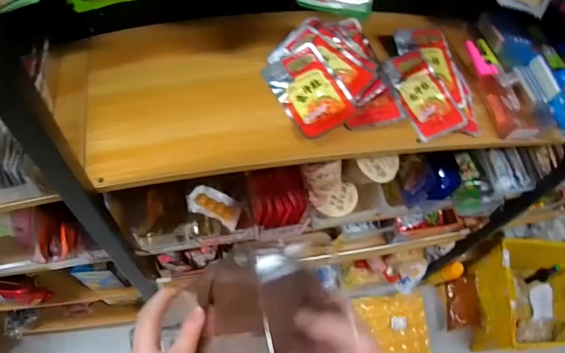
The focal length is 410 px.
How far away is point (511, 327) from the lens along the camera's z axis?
1131 millimetres

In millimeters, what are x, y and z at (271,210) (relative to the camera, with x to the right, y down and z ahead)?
(-16, 49, 582)

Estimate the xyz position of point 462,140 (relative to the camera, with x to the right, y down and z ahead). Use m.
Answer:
(0.270, -0.061, 0.563)

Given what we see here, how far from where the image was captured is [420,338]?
4.191ft

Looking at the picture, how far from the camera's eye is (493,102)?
582 millimetres

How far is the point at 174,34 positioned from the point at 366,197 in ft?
1.465

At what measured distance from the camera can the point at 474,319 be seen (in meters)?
1.375

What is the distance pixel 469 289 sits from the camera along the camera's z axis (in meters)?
1.401

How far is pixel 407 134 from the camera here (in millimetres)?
546

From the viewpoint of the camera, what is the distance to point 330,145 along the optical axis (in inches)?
20.73

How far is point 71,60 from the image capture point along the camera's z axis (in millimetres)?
548

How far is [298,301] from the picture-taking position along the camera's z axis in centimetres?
25.1

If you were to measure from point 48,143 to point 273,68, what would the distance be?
336mm

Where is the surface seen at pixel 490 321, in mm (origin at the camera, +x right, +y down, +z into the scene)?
(794, 489, 1288)
